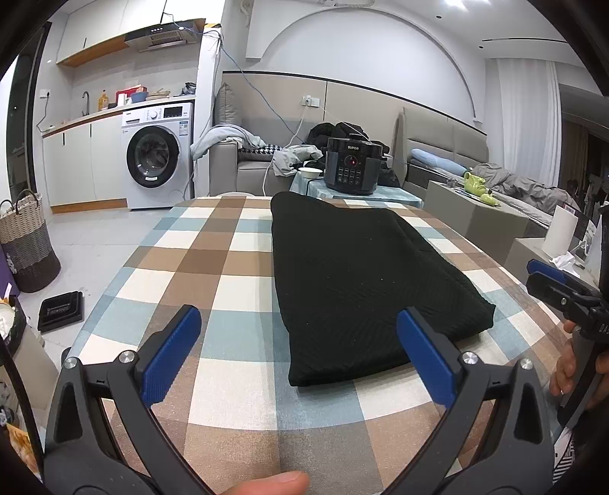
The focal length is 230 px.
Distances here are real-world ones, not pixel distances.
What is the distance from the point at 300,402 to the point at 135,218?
1.94m

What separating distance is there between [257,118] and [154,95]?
3.484ft

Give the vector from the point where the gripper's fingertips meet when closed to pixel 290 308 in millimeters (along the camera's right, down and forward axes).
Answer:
(-7, 27, 75)

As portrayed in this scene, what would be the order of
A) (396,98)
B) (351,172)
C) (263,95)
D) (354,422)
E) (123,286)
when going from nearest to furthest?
(354,422)
(123,286)
(351,172)
(263,95)
(396,98)

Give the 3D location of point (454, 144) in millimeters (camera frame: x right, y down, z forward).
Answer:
(2492, -1517, 2925)

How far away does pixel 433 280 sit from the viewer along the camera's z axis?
0.24 m

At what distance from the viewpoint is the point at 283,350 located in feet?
0.63

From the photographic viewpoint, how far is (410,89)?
245.2cm

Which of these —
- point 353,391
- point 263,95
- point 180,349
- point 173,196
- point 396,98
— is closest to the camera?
point 180,349

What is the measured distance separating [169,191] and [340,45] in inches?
97.17

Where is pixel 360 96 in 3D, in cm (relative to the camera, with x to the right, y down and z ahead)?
(73.2, -168.0, 232.8)

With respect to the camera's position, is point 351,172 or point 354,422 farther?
point 351,172

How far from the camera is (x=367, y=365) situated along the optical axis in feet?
0.52

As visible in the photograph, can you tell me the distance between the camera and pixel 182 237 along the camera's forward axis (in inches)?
14.31

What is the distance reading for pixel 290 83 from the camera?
2.09 meters

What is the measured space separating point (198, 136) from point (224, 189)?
1.702 feet

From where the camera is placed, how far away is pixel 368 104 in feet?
7.87

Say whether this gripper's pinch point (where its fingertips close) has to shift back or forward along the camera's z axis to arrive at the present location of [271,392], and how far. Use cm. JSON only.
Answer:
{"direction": "forward", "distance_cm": 2.2}

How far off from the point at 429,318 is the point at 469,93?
471.9cm

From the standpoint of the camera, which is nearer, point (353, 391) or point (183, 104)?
point (353, 391)

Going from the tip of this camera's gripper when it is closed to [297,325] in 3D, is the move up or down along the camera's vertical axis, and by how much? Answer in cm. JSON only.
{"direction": "down", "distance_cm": 3.7}

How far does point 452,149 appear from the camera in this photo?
9.674 feet

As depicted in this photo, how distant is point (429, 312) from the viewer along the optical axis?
20.0 centimetres

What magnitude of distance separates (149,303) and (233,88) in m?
2.41

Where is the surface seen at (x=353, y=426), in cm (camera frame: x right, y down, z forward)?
(4.0, 13.7, 12.8)

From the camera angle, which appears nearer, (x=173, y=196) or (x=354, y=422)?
(x=354, y=422)

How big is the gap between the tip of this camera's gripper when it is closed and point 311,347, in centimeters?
6.1
